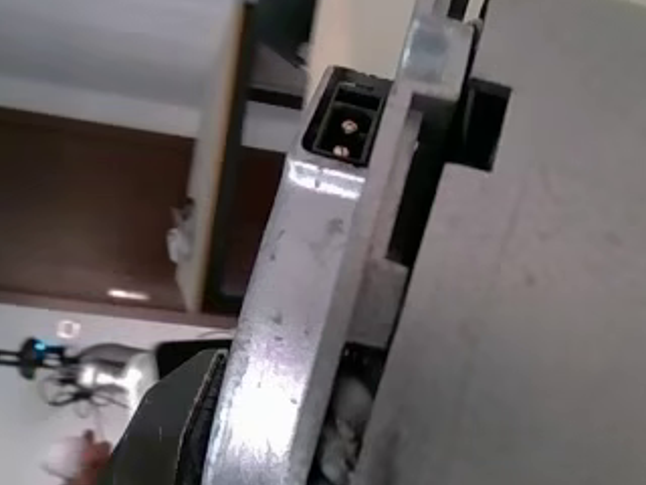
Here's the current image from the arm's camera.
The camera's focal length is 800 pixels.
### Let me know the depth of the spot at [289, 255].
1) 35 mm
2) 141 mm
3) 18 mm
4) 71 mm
4)

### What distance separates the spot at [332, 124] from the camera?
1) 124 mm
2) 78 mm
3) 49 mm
2)

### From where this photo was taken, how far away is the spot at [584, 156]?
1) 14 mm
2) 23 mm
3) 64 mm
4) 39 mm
3)

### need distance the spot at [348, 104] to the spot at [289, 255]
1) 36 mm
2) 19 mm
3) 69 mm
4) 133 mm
2)

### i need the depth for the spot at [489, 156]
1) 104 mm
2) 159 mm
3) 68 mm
3)

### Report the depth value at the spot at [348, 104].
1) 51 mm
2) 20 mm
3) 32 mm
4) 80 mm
4)

